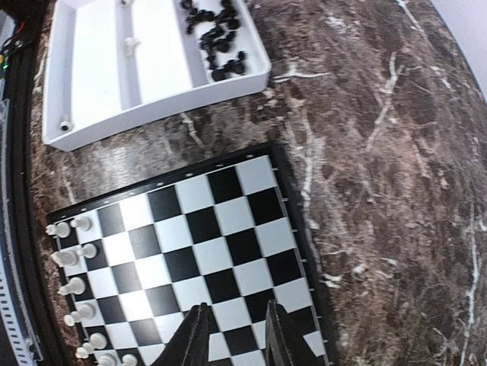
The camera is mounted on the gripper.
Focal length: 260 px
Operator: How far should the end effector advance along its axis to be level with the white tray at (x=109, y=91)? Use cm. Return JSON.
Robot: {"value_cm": 24.7}
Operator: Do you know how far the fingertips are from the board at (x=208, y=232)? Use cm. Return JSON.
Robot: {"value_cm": 15.8}
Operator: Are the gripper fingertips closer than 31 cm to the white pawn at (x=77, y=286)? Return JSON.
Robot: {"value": true}
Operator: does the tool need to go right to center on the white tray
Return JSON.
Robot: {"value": false}
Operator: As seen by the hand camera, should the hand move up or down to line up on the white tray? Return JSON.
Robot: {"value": "up"}
